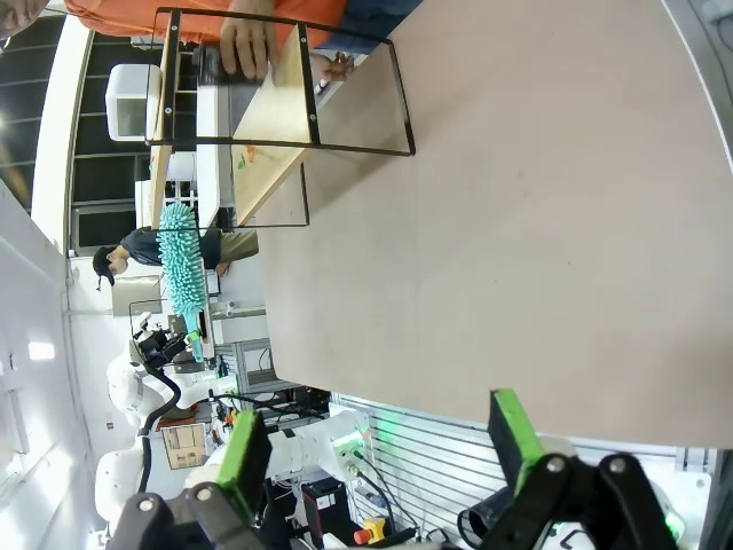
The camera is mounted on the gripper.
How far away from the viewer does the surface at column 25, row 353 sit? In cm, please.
291.4
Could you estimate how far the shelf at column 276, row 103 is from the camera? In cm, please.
58.1
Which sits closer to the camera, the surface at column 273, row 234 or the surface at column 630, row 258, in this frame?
surface at column 630, row 258
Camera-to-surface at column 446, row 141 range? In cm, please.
51.4
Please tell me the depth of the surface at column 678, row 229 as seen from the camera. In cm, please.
27.5
